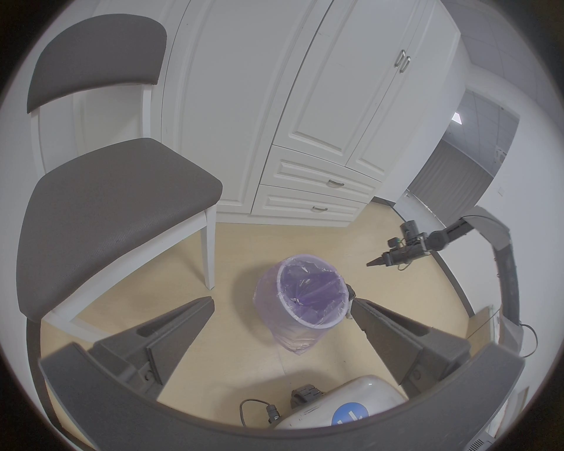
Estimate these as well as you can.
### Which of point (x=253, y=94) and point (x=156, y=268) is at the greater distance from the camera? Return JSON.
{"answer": "point (x=156, y=268)"}

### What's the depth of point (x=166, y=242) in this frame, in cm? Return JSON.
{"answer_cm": 21.8}

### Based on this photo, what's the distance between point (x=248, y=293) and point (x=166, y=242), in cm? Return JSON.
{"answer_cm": 42.1}

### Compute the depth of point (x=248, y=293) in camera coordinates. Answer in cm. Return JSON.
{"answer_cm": 56.1}

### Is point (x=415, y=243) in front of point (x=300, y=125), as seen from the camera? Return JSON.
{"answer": true}

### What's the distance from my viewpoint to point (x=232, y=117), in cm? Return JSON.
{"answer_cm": 42.8}

